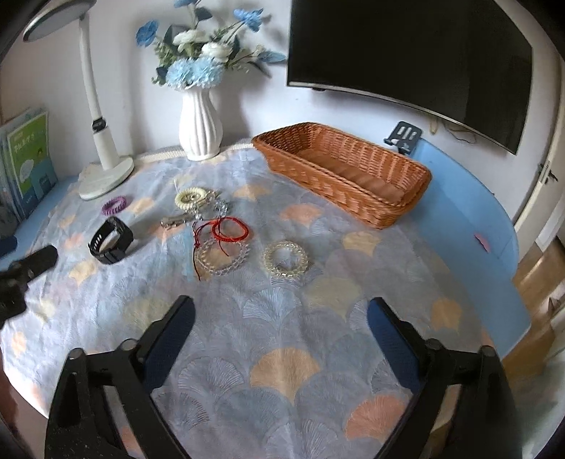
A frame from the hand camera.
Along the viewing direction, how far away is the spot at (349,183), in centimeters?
Roughly 26.6 centimeters.
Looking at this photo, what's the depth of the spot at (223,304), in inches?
About 8.1 inches.
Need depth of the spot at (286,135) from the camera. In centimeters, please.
Its depth is about 42.1 centimeters.
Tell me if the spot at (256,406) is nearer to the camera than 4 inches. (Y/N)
N
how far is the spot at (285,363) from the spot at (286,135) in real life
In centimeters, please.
Straight line: 39.8 centimeters.
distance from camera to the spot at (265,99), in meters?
Its depth is about 0.461 meters.
